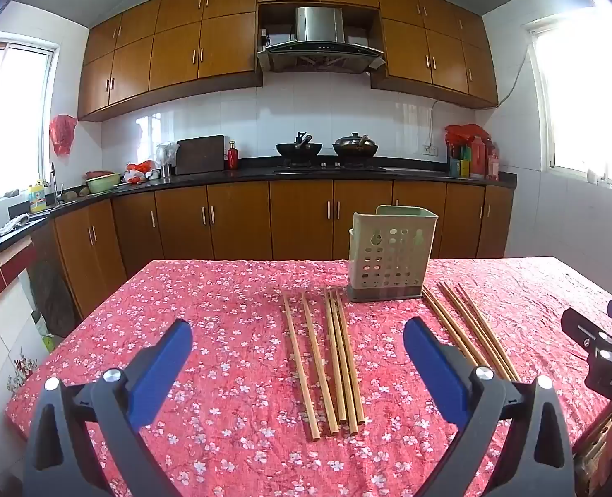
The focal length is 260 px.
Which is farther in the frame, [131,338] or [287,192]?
[287,192]

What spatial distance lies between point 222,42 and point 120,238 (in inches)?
60.86

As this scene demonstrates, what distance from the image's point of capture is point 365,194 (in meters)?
1.473

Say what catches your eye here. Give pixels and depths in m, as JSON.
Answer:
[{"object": "counter", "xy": [201, 311], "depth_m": 0.356}]

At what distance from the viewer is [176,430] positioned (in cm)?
16.4

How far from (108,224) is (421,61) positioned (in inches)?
98.45

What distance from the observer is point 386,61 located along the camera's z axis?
1366 millimetres

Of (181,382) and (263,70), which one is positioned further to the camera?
(263,70)

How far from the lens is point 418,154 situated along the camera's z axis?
6.353 feet

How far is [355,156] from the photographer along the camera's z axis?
5.227ft

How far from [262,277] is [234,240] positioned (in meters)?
1.103

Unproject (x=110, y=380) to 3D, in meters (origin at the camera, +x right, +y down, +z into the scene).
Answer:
(-0.063, 0.043, 0.055)

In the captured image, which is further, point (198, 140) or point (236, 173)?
point (198, 140)

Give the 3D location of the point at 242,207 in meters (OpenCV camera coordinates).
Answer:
(-0.372, -0.240, 1.445)

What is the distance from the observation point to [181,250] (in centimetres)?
150.5

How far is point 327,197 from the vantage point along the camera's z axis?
146.2 centimetres

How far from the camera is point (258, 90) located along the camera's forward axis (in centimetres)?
170.7

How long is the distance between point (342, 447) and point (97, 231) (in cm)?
173.7
